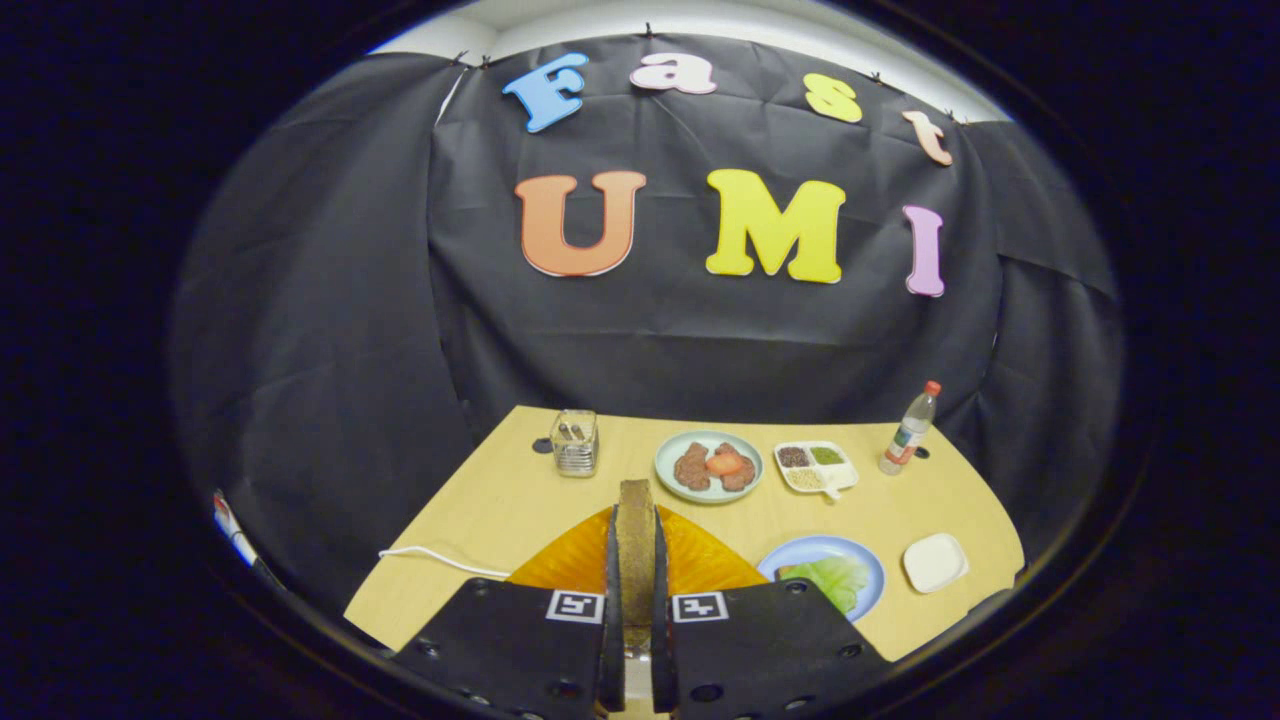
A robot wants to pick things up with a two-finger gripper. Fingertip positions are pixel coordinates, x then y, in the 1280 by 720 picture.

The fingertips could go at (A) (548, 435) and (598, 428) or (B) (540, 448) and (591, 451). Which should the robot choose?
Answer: A

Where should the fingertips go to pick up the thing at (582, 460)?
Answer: [[548, 434], [598, 428]]

